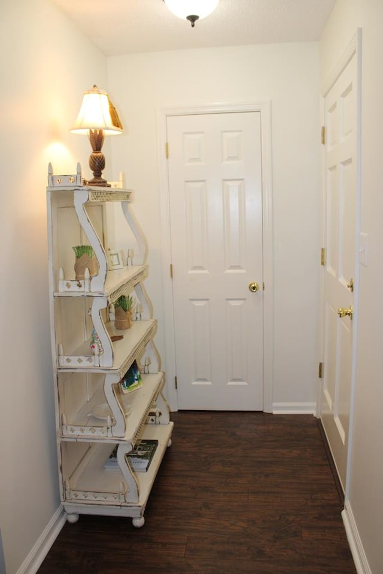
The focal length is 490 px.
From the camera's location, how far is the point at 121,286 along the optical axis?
2.21 meters

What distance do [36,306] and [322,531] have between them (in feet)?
5.20

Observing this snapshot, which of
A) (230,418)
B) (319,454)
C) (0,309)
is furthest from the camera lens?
(230,418)

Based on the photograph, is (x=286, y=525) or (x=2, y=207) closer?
(x=2, y=207)

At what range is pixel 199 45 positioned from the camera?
304cm

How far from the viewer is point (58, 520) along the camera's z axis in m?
2.25

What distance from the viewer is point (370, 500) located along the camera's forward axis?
1.83m

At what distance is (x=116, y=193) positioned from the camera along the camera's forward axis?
2342mm

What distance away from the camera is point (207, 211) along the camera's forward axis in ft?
10.6

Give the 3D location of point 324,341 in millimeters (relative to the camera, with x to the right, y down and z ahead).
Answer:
(827, 340, 3064)

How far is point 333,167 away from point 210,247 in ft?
3.14

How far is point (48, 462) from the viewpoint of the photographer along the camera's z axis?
86.9 inches

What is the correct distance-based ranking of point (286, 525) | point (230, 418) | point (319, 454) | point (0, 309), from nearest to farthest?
point (0, 309)
point (286, 525)
point (319, 454)
point (230, 418)

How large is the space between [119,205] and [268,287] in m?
1.14

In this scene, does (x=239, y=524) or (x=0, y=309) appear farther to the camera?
(x=239, y=524)

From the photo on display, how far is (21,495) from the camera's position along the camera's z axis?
1.95 metres

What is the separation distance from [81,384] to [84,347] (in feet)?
0.74

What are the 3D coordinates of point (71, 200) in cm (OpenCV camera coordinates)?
(-56, -41, 230)

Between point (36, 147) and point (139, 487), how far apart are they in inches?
62.7

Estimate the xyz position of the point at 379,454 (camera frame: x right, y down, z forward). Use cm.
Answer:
(65, 58, 171)

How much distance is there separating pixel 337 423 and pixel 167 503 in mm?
966

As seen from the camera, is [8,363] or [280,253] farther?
[280,253]

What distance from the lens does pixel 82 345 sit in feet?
8.14
